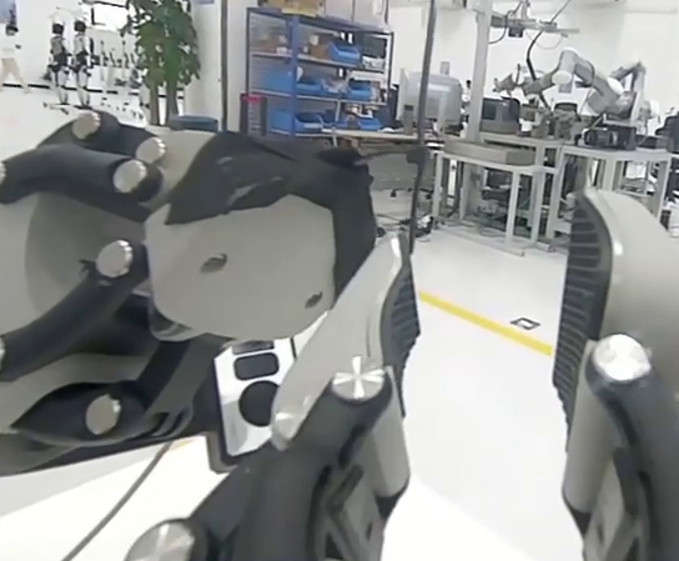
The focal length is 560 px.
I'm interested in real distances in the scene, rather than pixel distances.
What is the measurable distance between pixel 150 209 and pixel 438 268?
130.15 inches

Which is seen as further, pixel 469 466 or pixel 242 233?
pixel 469 466

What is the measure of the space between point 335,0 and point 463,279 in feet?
9.400

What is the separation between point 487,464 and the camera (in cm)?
169.7

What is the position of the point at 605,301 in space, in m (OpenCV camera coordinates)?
(0.045, 0.004, 0.087)

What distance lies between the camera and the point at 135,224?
153mm

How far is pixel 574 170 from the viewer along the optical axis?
3836 millimetres

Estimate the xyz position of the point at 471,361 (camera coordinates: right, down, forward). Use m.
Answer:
(0.566, 0.333, 2.290)

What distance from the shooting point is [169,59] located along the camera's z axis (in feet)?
16.742

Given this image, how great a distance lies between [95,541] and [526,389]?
1.785 meters

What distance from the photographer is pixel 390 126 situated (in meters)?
4.569

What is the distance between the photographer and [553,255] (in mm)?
3683

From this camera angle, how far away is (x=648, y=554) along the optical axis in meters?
0.058

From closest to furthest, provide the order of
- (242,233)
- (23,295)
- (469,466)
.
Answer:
(242,233), (23,295), (469,466)

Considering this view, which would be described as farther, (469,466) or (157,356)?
(469,466)

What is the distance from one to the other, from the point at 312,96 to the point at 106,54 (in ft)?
7.529

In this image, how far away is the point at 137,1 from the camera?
5006 mm

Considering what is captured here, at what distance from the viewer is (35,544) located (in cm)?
59.0

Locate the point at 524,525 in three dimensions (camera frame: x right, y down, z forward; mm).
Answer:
(504, 652, 1458)

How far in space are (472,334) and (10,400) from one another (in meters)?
2.503

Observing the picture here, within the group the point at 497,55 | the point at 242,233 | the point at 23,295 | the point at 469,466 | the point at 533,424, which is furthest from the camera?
the point at 497,55

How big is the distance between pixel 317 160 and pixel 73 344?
0.211 feet
